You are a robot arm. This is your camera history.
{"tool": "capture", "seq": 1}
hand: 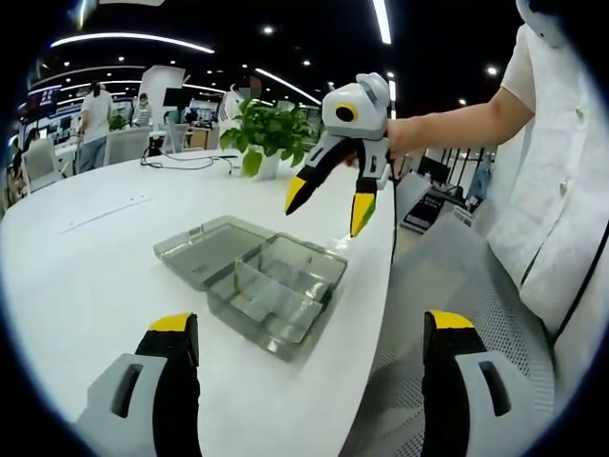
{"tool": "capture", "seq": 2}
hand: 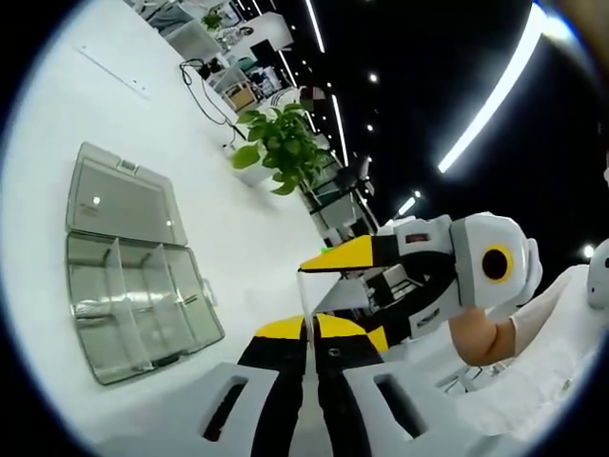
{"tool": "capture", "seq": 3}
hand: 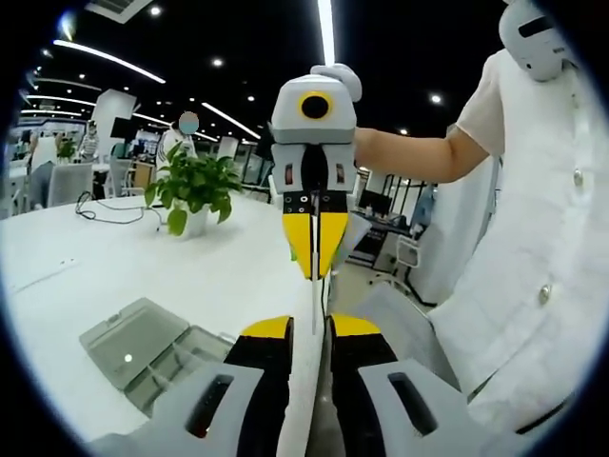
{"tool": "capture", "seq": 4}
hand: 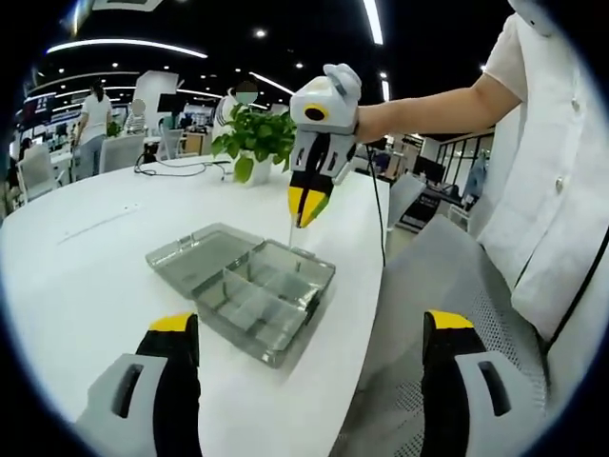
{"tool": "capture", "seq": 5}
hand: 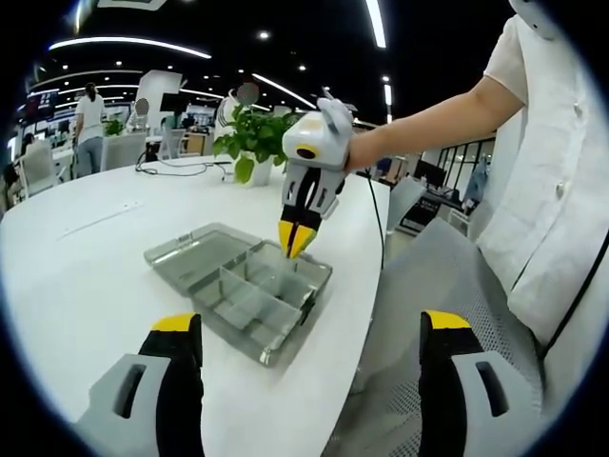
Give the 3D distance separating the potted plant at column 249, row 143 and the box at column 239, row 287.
56.1 cm
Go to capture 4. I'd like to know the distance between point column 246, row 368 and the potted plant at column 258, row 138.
66.1 cm
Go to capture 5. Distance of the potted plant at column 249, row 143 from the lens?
63.0 cm
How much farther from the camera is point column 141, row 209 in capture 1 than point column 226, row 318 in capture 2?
7.5 cm
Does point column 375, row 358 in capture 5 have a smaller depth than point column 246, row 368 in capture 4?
no
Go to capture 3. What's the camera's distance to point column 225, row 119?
456.6 cm
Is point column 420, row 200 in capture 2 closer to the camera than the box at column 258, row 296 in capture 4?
no
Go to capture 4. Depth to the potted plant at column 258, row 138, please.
63.1 cm
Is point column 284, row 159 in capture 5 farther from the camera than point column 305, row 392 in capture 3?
yes
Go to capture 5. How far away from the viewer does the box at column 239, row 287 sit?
21.7 cm
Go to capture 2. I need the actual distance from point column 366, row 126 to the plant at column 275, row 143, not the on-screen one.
449.9 cm
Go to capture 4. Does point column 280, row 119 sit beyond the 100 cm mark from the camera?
no
